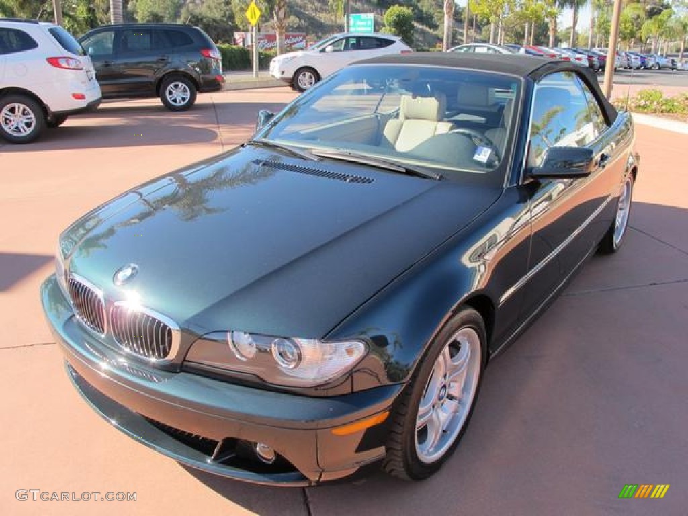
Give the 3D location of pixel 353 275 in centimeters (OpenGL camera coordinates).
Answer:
(3, -6, -220)

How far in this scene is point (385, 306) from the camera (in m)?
2.09

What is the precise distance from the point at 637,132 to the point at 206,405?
38.4 ft

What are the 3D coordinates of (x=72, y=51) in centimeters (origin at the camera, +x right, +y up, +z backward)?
(-424, 322, -941)

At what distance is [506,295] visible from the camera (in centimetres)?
278

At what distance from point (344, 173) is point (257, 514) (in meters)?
1.66

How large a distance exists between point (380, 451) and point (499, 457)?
2.56 ft

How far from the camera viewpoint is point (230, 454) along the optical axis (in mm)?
2123

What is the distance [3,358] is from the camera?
3.31m

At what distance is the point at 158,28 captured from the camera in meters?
12.4

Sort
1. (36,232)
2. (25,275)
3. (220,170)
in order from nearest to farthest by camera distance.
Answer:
(220,170) < (25,275) < (36,232)

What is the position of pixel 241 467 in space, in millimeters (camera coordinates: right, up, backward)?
(-355, -728, -2090)

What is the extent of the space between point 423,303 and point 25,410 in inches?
79.5

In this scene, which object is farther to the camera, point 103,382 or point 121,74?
point 121,74

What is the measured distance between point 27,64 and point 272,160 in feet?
24.5

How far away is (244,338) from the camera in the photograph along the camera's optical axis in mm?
2004

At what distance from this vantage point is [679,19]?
225 feet

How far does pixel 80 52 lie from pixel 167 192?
313 inches

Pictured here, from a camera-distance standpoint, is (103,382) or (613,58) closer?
(103,382)

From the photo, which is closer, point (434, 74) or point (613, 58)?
point (434, 74)

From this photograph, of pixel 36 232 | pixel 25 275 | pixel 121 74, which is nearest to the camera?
pixel 25 275

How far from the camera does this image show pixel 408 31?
4362 cm

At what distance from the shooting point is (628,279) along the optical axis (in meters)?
4.57
